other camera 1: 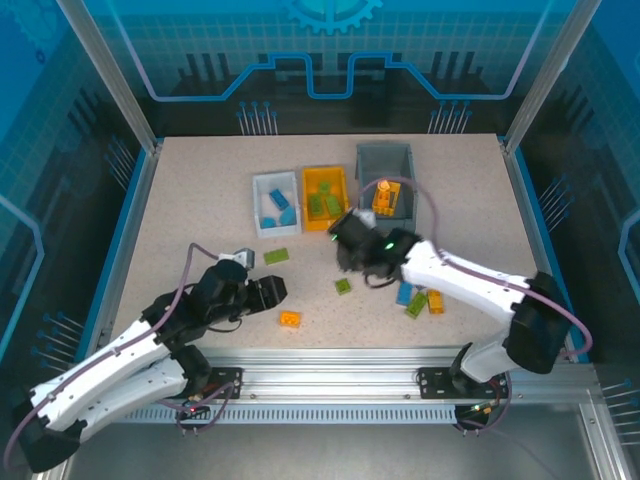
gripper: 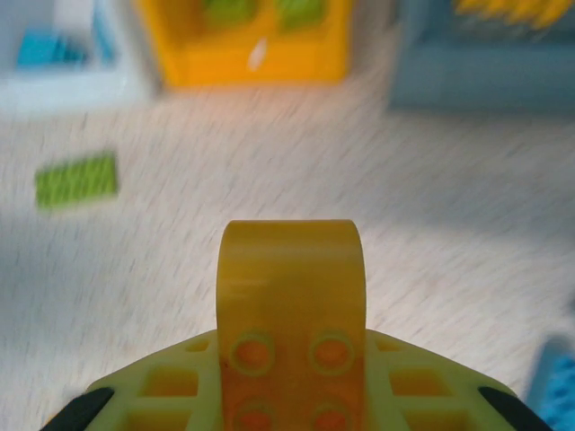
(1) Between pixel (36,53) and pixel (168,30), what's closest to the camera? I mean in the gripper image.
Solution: pixel (168,30)
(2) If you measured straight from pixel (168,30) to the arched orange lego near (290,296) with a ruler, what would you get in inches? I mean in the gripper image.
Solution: 8.1
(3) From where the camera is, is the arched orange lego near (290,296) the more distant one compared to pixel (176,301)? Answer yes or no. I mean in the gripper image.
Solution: no
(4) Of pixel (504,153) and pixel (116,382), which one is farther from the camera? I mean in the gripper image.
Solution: pixel (504,153)
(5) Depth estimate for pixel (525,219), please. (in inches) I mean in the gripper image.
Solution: 8.6
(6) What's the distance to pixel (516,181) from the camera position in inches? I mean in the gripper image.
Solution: 8.7
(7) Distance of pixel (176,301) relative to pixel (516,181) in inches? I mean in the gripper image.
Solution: 9.5
